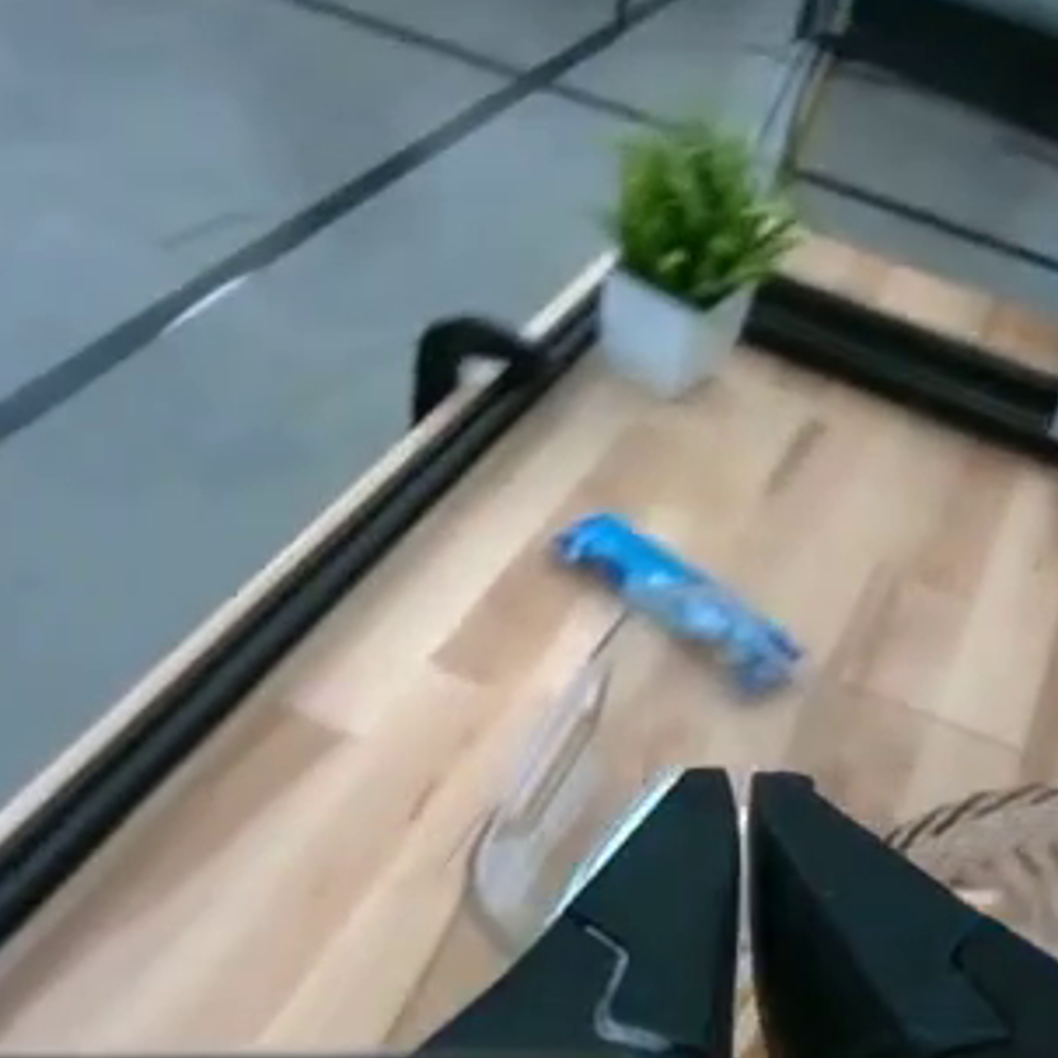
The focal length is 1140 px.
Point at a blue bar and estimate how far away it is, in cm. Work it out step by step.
Location: (682, 602)
Opposite edges: (574, 523), (789, 678)
Size in pixels = sqrt((789 - 574)**2 + (678 - 523)**2) = 265 px
Real size ~ 13.1 cm
Depth = focal length * real size / size in pixels = 1140 * 13.1 / 265 = 56.4 cm
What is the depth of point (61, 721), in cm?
142.6
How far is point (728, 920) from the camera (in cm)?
7.5
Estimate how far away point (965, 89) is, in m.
0.897
